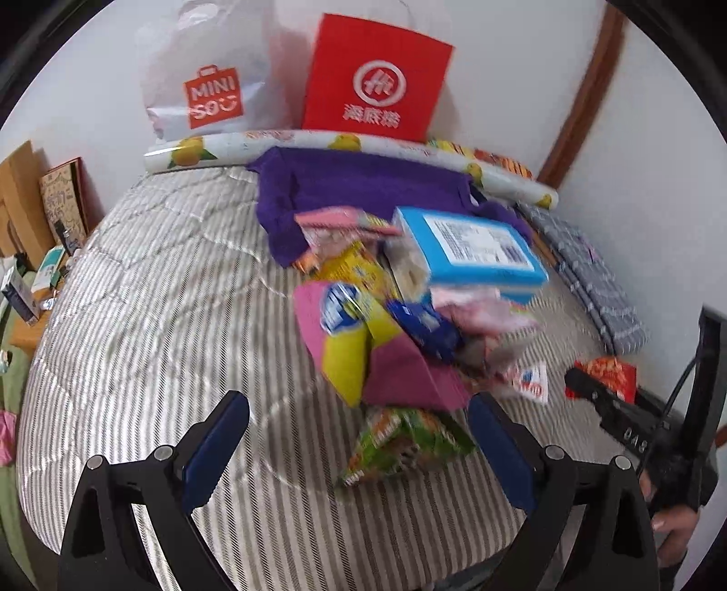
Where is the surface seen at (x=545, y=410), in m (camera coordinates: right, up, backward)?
(0.177, -0.089, -0.210)

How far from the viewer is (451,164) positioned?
429 millimetres

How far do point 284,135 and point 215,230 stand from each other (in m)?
0.20

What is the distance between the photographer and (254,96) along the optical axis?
0.30 m

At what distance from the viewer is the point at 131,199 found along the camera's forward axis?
0.909ft

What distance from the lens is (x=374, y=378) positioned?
0.502 feet

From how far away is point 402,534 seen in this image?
0.13 metres

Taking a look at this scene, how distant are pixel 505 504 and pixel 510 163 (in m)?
0.71

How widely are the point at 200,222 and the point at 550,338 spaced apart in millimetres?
427

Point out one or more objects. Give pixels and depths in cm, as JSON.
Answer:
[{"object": "green bag", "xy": [404, 443], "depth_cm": 12.6}, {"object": "small dark blue packet", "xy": [424, 325], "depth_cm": 17.8}, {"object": "pink-and-yellow bag", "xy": [359, 336], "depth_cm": 15.4}]

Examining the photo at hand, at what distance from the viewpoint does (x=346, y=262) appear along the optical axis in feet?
0.63

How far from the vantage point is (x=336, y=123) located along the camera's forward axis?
394 mm

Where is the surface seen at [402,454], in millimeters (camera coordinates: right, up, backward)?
(23, -71, -129)

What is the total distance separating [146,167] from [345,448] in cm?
47.6

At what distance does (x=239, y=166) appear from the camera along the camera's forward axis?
0.37 metres

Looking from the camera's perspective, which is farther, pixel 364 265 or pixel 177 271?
pixel 177 271

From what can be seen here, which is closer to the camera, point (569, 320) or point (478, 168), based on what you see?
point (569, 320)

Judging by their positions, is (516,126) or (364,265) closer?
(364,265)
